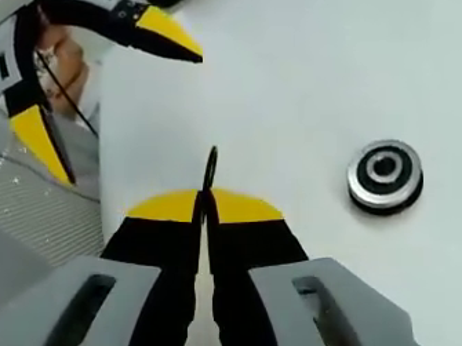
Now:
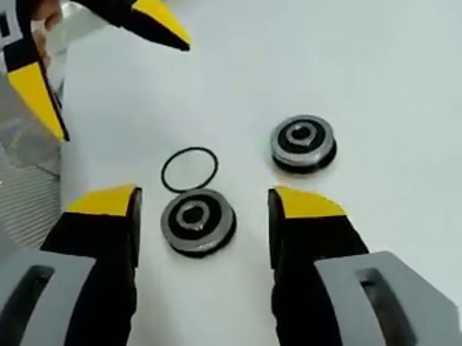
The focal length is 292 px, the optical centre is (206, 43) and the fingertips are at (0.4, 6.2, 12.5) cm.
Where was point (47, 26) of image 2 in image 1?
[57, 53]
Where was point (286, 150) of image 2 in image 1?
[367, 189]
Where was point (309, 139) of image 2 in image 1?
[395, 175]
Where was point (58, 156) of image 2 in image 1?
[97, 181]
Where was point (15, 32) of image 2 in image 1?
[14, 73]
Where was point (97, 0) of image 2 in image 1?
[100, 22]
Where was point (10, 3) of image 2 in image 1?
[8, 42]
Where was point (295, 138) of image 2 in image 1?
[378, 174]
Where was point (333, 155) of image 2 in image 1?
[420, 189]
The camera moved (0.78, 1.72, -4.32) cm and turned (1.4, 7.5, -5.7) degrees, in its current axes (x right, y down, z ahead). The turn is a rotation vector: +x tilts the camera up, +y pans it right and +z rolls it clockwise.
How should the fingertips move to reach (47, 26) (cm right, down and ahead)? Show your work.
Match in image 1: (57, 53)
Lens distortion: too large to triangulate
Depth by eye ≈ 25.4 cm
Right of the camera ≈ -15.4 cm
Down from the camera ≈ -1.6 cm
From the fingertips = (right, down, depth) - fingertips = (-15.4, -1.6, 25.4) - (0.4, 6.2, 12.5) = (-15.8, -7.8, 12.9) cm
Between the fingers? no
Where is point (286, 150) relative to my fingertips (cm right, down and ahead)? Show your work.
Match in image 1: (367, 189)
Lens distortion: too large to triangulate
Depth by eye ≈ 16.6 cm
Right of the camera ≈ 4.9 cm
Down from the camera ≈ 6.6 cm
From the fingertips = (right, down, depth) - fingertips = (4.9, 6.6, 16.6) - (0.4, 6.2, 12.5) = (4.5, 0.4, 4.1) cm
Between the fingers? no
